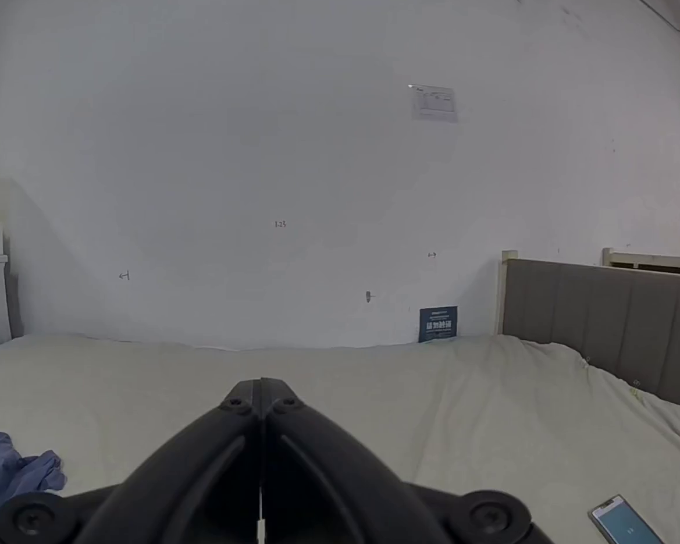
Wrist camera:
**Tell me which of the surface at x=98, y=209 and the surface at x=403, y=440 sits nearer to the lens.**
The surface at x=403, y=440

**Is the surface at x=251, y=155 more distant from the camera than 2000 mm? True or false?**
False

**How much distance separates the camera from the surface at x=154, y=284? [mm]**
1148 mm

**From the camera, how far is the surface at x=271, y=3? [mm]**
1121 mm

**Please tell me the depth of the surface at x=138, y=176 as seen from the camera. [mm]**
1102 mm

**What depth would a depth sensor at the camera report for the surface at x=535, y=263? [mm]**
1110 mm

